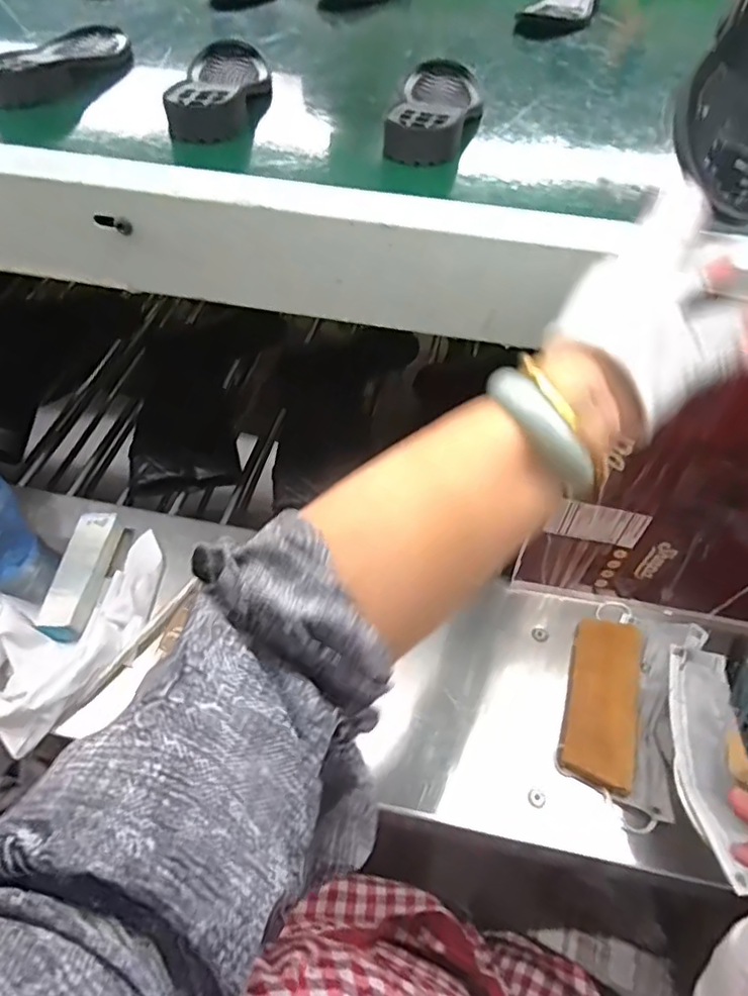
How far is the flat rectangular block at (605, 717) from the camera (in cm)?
52.5
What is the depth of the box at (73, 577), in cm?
58.1
